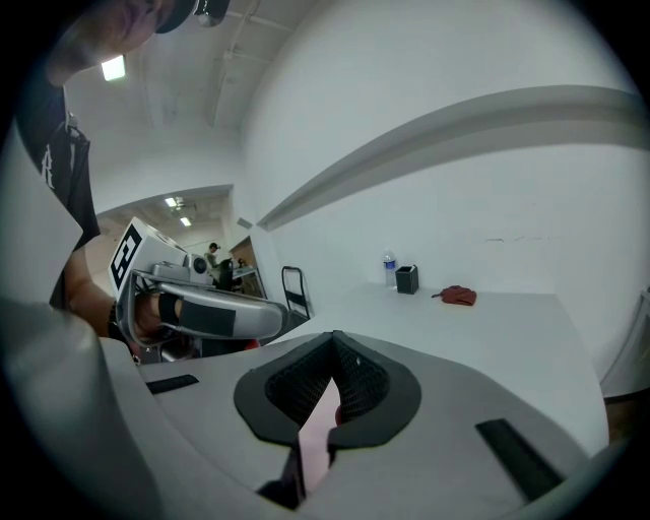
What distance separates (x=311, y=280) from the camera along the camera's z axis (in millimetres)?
1497

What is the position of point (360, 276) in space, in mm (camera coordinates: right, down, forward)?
(203, 122, 1018)

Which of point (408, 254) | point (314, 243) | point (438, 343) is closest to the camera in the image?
point (438, 343)

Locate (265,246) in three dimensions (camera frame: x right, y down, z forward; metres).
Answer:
(-0.878, -0.169, 1.999)

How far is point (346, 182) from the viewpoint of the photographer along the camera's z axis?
0.872 m

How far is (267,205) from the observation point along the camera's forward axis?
1436 millimetres

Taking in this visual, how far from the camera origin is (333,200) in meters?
0.995

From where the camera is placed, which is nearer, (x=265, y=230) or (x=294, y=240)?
(x=294, y=240)

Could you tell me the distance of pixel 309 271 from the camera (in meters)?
1.476

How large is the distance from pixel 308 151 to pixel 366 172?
37.9 centimetres

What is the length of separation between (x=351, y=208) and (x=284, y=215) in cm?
88.2

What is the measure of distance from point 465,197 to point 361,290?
69.5cm

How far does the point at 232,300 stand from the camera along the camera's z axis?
8.5 centimetres

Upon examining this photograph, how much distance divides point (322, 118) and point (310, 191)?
1.711 feet

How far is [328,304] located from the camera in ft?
4.579

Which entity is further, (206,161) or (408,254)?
(206,161)

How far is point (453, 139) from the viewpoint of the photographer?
1.364ft
